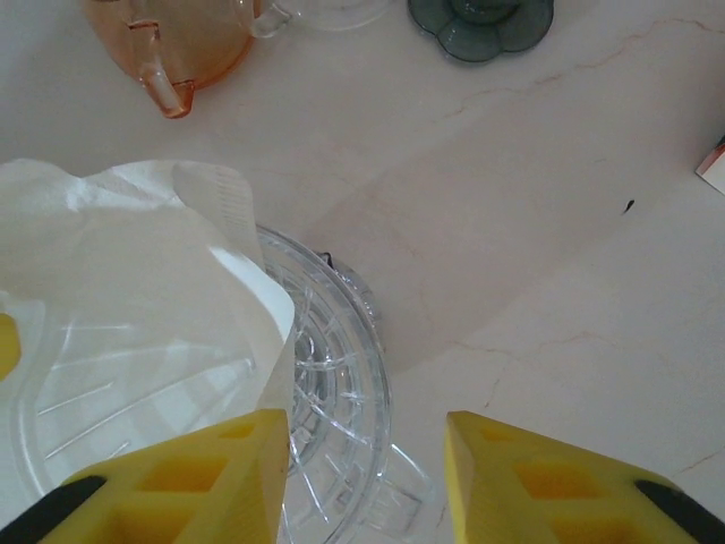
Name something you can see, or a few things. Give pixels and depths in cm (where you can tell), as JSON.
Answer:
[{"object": "filter", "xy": [125, 261]}, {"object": "dark grey dripper", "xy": [482, 17]}, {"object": "orange dripper", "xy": [181, 45], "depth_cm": 24.8}]

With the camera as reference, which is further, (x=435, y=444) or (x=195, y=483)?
(x=435, y=444)

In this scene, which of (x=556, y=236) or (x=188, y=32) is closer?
(x=188, y=32)

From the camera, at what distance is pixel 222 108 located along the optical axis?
0.963 feet

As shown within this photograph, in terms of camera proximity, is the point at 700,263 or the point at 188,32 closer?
the point at 188,32

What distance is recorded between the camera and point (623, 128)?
0.927 feet

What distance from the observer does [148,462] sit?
0.07 meters

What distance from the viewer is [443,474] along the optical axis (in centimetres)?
28.2

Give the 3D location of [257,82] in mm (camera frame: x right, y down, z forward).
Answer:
(-68, -125, 293)

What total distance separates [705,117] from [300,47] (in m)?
0.26

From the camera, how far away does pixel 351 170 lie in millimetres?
289

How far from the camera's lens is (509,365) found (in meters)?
0.28

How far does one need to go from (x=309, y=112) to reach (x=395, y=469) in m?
0.24

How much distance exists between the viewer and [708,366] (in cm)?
27.7

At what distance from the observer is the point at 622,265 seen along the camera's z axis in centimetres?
28.1

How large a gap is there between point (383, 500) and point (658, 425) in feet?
0.59

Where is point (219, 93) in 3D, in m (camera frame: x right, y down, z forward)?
(-0.094, -0.119, 0.294)

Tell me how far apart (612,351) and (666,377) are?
0.123 ft
